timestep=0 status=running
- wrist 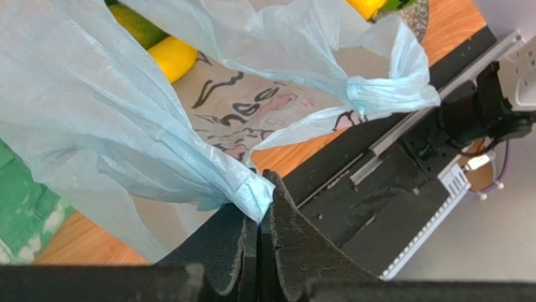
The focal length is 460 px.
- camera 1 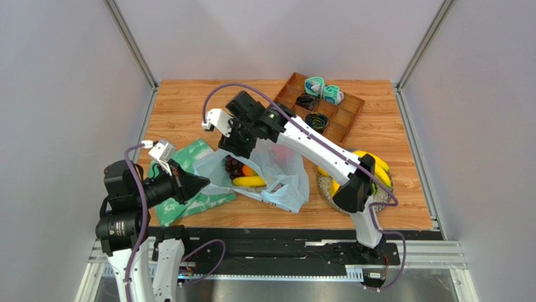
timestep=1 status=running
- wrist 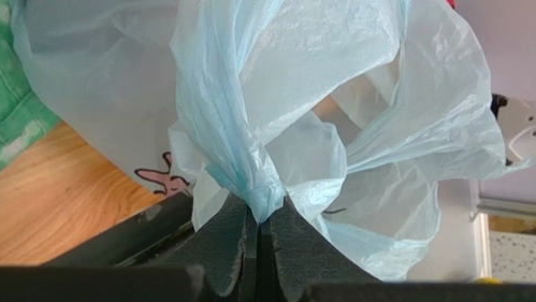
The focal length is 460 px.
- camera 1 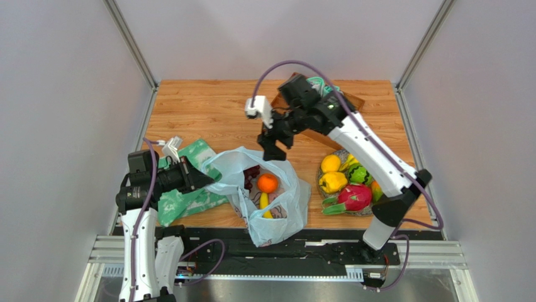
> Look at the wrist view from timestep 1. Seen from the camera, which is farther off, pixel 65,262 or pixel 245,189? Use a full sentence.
Checking pixel 65,262 against pixel 245,189, the farther from the camera turns out to be pixel 65,262.
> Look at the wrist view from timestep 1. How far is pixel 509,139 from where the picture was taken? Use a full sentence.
Seen from the camera, pixel 509,139 lies at a depth of 51.4 cm.
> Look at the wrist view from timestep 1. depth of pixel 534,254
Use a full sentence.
Pixel 534,254 lies at roughly 222.0 cm from the camera.
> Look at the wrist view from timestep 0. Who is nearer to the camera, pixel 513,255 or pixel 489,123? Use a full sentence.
Between pixel 513,255 and pixel 489,123, the one closer to the camera is pixel 489,123.
